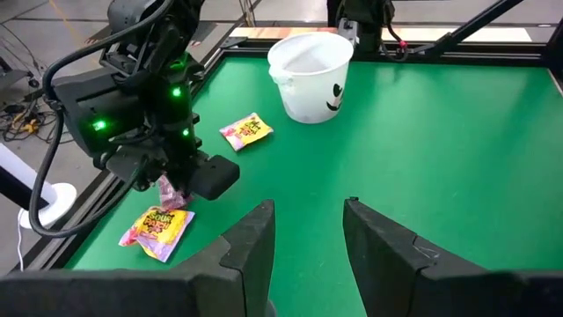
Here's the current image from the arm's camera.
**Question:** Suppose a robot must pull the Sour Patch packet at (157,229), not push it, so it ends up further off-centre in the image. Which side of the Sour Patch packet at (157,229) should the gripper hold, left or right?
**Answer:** left

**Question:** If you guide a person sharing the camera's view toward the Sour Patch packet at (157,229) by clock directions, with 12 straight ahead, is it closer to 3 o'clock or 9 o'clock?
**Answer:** 9 o'clock

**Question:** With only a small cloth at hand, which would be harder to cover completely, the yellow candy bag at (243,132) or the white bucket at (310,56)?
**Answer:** the white bucket

